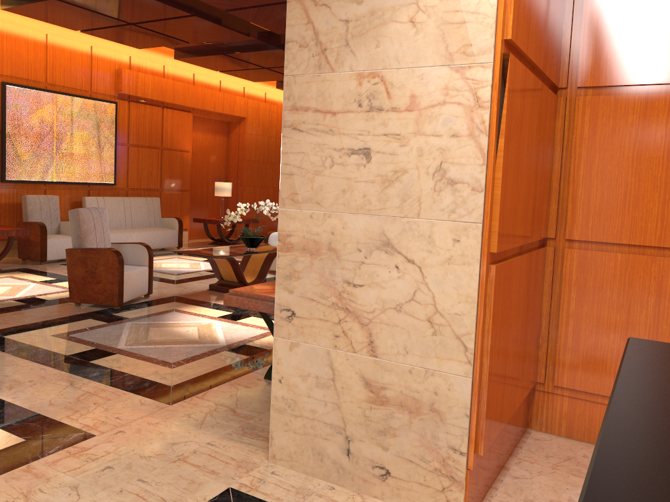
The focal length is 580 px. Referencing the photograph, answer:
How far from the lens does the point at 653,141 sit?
2.87 metres

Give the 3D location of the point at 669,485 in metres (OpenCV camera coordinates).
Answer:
(0.20, 0.15, 0.35)

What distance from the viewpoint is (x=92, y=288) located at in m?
5.66

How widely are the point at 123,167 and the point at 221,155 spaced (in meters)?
3.08

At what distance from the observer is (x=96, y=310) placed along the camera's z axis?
18.4ft

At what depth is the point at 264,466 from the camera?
2.69m

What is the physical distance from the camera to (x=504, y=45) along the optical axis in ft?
7.14

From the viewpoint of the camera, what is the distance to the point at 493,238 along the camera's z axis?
221cm

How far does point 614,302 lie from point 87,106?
8933 millimetres

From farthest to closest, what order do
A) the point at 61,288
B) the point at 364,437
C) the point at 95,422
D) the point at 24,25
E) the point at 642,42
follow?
the point at 24,25 → the point at 61,288 → the point at 95,422 → the point at 642,42 → the point at 364,437

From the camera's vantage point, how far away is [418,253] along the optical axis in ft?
7.60

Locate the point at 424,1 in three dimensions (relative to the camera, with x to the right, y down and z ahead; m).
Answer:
(0.35, -0.88, 2.26)

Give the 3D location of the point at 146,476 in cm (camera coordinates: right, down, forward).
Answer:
(-83, 110, 255)

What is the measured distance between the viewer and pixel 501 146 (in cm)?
218

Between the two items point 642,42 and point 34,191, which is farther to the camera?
point 34,191

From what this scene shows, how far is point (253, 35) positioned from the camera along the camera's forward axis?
835 centimetres

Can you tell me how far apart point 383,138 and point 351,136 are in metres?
0.15

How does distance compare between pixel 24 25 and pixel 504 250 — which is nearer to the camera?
pixel 504 250

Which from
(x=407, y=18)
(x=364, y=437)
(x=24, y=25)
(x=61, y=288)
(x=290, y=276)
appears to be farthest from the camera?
(x=24, y=25)

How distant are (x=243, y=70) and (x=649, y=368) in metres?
10.4

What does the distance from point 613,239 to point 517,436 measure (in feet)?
3.74

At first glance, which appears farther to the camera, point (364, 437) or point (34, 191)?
point (34, 191)

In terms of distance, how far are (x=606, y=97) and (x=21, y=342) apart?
4.35m
